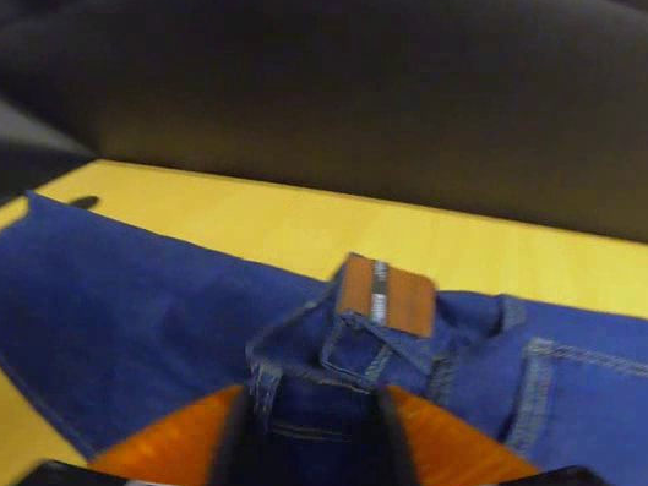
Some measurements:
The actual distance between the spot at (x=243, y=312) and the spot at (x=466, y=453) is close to 18 cm.
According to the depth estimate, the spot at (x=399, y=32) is 26 cm from the camera.
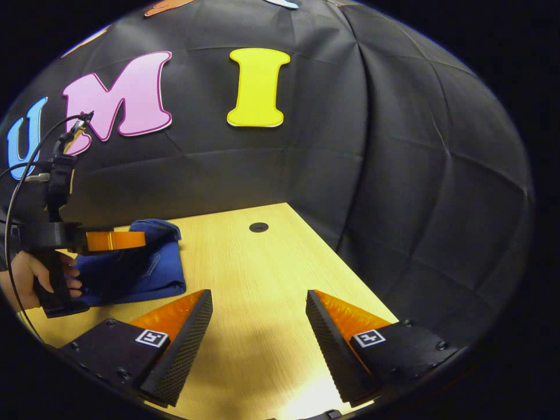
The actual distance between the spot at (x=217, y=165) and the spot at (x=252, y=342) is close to 50 cm.
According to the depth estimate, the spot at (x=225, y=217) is 57 cm from the camera.
